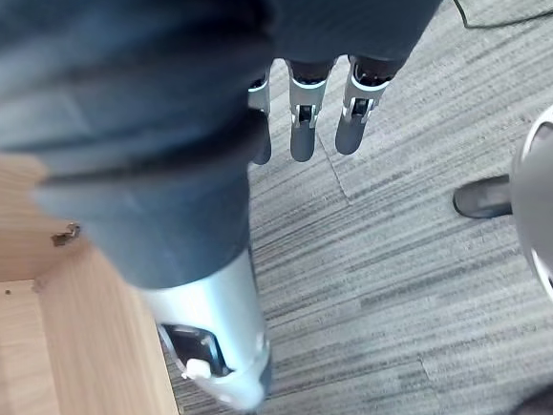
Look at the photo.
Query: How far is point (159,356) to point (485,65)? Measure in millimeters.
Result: 957
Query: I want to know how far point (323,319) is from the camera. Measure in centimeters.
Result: 60.4
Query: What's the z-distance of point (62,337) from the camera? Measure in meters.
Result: 0.790
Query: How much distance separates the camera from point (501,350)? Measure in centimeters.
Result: 48.3
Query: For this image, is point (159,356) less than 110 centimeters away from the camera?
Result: yep
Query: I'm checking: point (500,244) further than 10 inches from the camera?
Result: yep
